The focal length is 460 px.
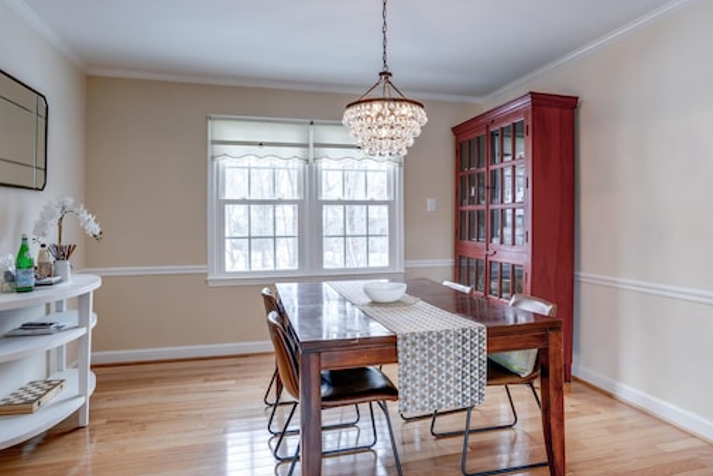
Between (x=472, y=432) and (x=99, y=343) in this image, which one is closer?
(x=472, y=432)

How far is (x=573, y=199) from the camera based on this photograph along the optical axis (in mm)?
3371

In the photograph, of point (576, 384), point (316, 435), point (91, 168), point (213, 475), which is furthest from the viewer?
point (91, 168)

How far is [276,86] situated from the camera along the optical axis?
13.9ft

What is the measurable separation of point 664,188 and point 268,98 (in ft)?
10.7

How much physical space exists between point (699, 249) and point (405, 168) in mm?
2638

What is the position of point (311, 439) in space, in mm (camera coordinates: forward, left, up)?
(1715, 164, -748)

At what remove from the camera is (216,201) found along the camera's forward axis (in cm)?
421

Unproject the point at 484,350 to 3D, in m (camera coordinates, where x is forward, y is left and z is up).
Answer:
(1.87, -0.54, -0.47)

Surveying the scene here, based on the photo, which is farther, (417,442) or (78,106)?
(78,106)

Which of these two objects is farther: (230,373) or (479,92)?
(479,92)

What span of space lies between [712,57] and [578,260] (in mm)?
1542

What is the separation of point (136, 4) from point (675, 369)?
3.87m

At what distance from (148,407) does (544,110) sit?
3.41 m

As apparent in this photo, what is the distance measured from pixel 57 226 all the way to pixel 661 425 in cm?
415

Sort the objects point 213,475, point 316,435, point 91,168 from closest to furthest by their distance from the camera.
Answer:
point 316,435 → point 213,475 → point 91,168

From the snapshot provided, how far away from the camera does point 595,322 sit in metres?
3.24

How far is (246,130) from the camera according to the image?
165 inches

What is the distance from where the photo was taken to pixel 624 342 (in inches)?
118

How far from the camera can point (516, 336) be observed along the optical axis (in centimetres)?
194

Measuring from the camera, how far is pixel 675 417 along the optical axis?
2618 millimetres

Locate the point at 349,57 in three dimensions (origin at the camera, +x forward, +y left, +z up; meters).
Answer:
(3.59, 0.05, 1.42)

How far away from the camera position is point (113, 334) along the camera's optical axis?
4022 millimetres
